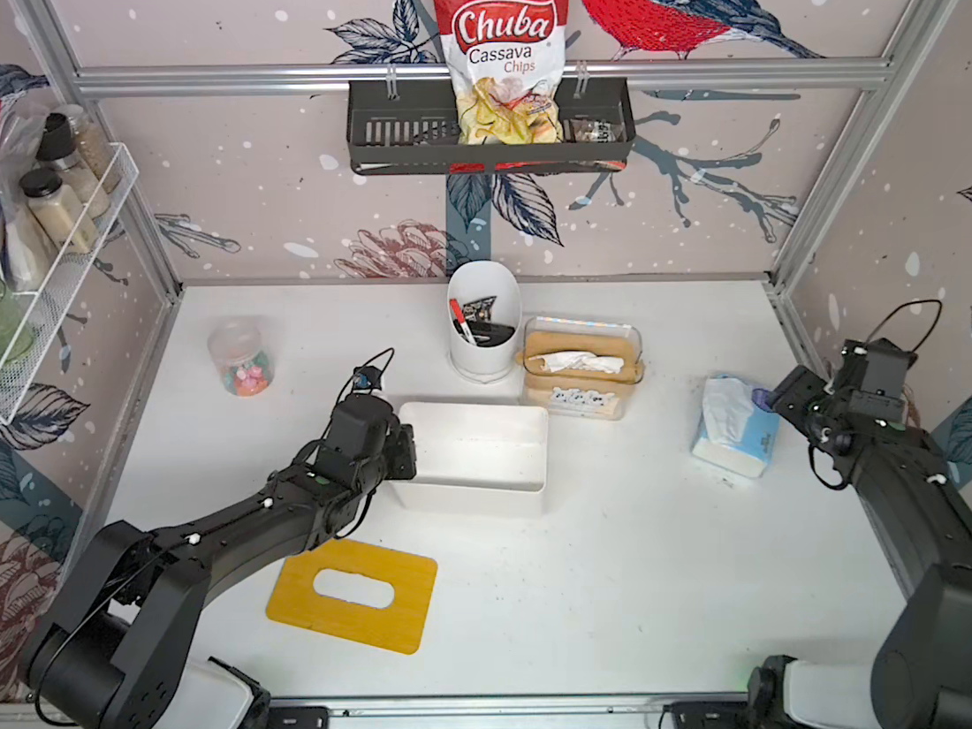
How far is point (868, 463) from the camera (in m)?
0.595
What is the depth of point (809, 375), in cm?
79.3
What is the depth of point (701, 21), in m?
0.923
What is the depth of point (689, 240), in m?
1.243
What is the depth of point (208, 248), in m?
1.222
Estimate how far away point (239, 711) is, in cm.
62.9
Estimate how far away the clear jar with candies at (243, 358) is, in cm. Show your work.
Physical size ≈ 14.0 cm
Edges: (226, 319), (260, 396)
Size in the image = √((260 - 226)² + (396 - 319)²) = 84 px
Focal length ≈ 640 px
Distance from the camera = focal length · physical size / size in the image = 640 · 14.0 / 84 = 106.7 cm
